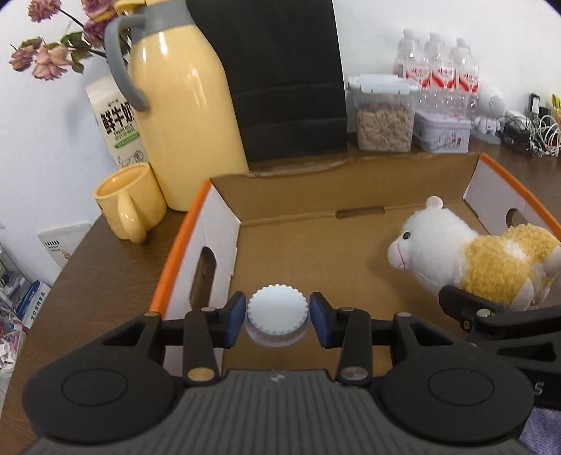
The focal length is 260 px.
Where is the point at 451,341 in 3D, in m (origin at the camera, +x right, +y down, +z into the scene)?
(0.058, 0.036, 0.069)

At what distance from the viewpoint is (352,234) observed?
0.876 ft

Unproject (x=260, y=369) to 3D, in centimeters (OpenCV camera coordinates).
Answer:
(-1.4, 10.2, 17.9)

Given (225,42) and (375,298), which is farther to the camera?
(225,42)

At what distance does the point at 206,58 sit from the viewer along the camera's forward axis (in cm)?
26.0

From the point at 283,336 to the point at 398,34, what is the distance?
21.85 inches

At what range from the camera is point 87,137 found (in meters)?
0.53

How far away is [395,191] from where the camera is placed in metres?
0.27

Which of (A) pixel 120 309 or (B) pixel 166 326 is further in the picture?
(A) pixel 120 309

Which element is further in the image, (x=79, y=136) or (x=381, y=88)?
(x=79, y=136)

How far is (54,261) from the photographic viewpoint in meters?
0.89

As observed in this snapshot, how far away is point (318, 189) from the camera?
0.27m

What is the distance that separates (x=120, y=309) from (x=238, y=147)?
260 mm

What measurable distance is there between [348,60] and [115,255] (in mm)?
525

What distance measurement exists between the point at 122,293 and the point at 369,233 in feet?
0.92

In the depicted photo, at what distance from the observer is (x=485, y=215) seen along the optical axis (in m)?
0.23

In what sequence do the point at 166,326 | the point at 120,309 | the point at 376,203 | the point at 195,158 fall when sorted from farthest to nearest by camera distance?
1. the point at 195,158
2. the point at 376,203
3. the point at 120,309
4. the point at 166,326

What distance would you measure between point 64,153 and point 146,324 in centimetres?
79.7

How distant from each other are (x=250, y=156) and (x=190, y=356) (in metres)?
0.42

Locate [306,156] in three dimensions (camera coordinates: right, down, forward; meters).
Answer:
(0.047, -0.135, 0.439)

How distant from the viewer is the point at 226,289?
0.23 metres

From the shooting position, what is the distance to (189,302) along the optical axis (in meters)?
0.17

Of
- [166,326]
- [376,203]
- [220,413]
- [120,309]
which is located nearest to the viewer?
[220,413]
